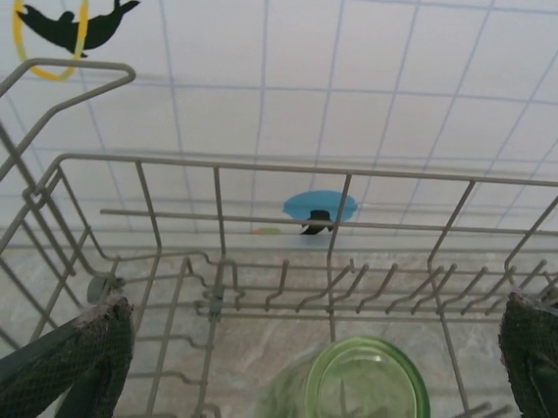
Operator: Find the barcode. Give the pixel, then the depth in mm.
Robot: Not in this picture.
Operator: Locate a green cup and estimate the distance from the camera (mm).
Robot: (368, 381), 187 millimeters
